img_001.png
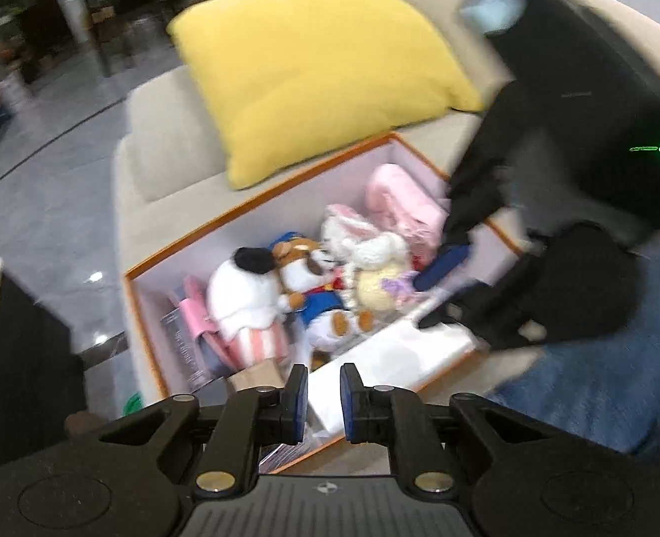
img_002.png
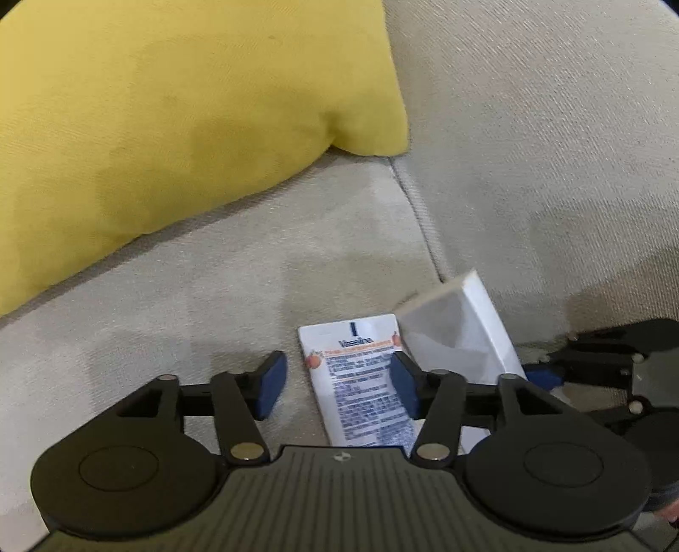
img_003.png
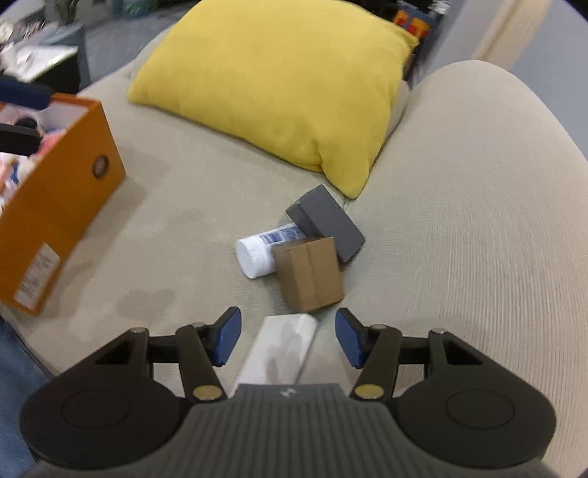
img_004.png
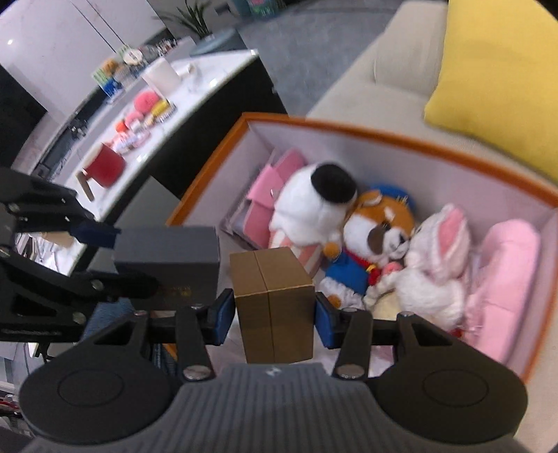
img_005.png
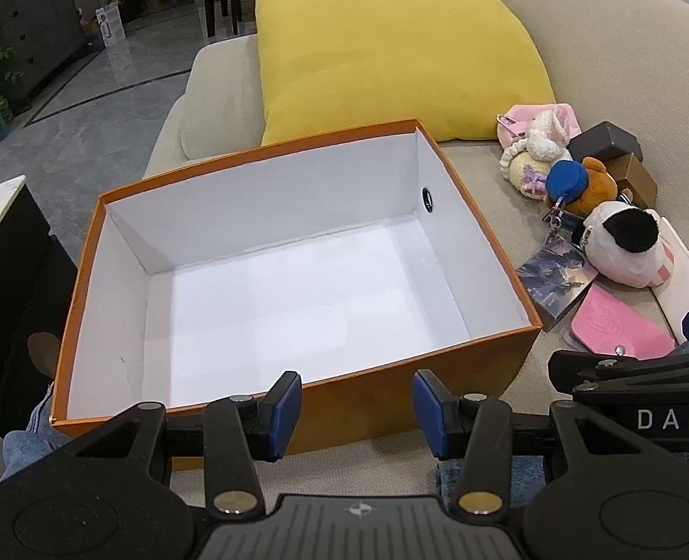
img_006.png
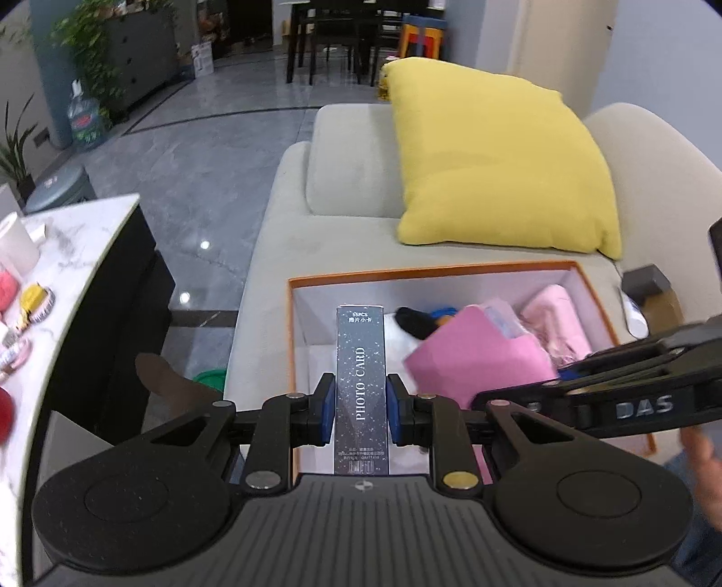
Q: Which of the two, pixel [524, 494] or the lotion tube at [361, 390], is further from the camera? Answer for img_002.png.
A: The lotion tube at [361, 390]
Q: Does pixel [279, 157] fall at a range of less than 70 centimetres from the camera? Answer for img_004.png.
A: Yes
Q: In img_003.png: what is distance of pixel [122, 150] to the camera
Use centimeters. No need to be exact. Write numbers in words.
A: Thirty-two centimetres
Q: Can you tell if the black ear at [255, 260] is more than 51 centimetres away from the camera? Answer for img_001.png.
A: No
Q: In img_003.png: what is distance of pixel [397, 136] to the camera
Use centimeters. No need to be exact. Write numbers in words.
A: Thirty-three centimetres
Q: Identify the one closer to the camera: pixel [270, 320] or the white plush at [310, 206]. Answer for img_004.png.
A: Pixel [270, 320]
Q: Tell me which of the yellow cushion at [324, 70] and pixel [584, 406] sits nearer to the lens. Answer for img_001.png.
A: Pixel [584, 406]
